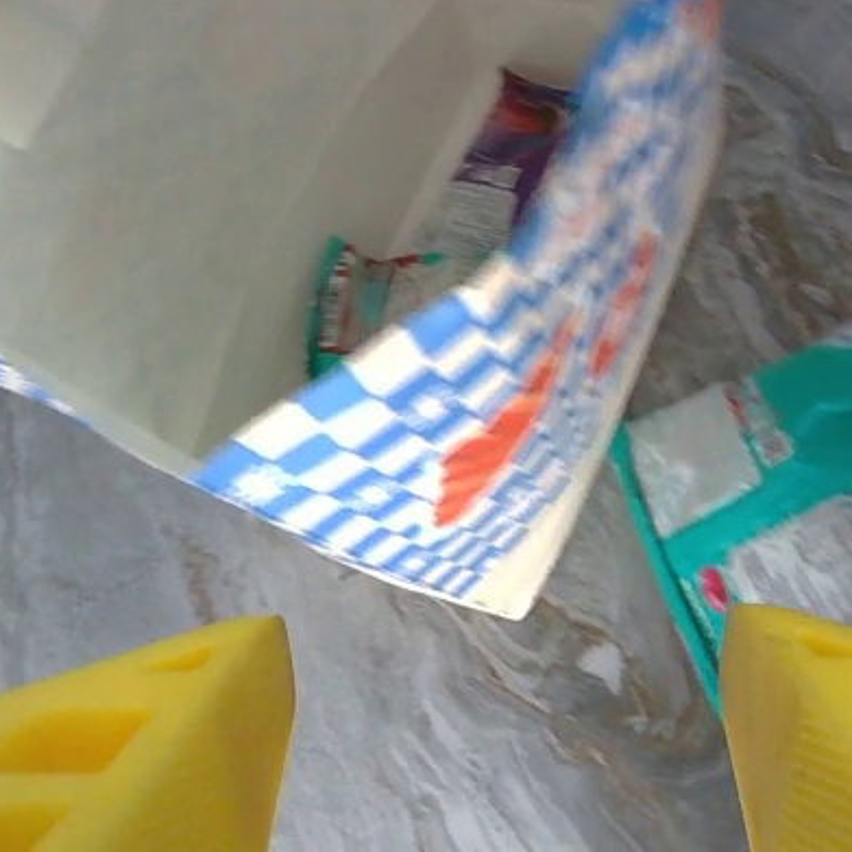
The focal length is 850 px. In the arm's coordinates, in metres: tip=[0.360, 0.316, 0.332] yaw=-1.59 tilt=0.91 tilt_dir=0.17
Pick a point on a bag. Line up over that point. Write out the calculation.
Bag: at (192, 68)
Going straight down, the gripper lands at: (676, 711)
Gap right in the image ≈ -0.158 m
Gap up in the image ≈ 0.236 m
Image right, in the arm's axes = (cos(yaw), sin(yaw)) = (cos(-1.59), sin(-1.59)) = (-0.019, -1.000)
Image up, in the arm's axes = (-sin(yaw), cos(yaw)) = (1.000, -0.019)
Move = gap right × image right + gap up × image up = -0.158 × (-0.019, -1.000) + 0.236 × (1.000, -0.019) = (0.239, 0.154) m
New position = tip + move = (0.360, 0.316) + (0.239, 0.154) = (0.599, 0.470) m
Length of the move = √(0.239² + 0.154²) = 0.284 m
Lined up already (within 0.02 m)? 0.284 ≥ 0.02, so no
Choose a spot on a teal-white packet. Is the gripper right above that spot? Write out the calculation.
Teal-white packet: at (779, 484)
Going straight down, the gripper lands at: (676, 711)
Gap right in the image ≈ 0.051 m
Gap up in the image ≈ 0.081 m
Image right, in the arm's axes = (cos(yaw), sin(yaw)) = (cos(-1.59), sin(-1.59)) = (-0.019, -1.000)
Image up, in the arm's axes = (-sin(yaw), cos(yaw)) = (1.000, -0.019)
Move = gap right × image right + gap up × image up = 0.051 × (-0.019, -1.000) + 0.081 × (1.000, -0.019) = (0.080, -0.053) m
New position = tip + move = (0.360, 0.316) + (0.080, -0.053) = (0.440, 0.263) m
Length of the move = √(0.080² + (-0.053)²) = 0.096 m
Lined up (within 0.02 m)? 0.096 ≥ 0.02, so no
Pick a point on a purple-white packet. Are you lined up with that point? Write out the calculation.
Purple-white packet: at (506, 138)
Going straight down, the gripper lands at: (676, 711)
Gap right in the image ≈ -0.059 m
Gap up in the image ≈ 0.285 m
Image right, in the arm's axes = (cos(yaw), sin(yaw)) = (cos(-1.59), sin(-1.59)) = (-0.019, -1.000)
Image up, in the arm's axes = (-sin(yaw), cos(yaw)) = (1.000, -0.019)
Move = gap right × image right + gap up × image up = -0.059 × (-0.019, -1.000) + 0.285 × (1.000, -0.019) = (0.286, 0.054) m
New position = tip + move = (0.360, 0.316) + (0.286, 0.054) = (0.646, 0.370) m
Length of the move = √(0.286² + 0.054²) = 0.291 m
Lined up (within 0.02 m)? 0.291 ≥ 0.02, so no
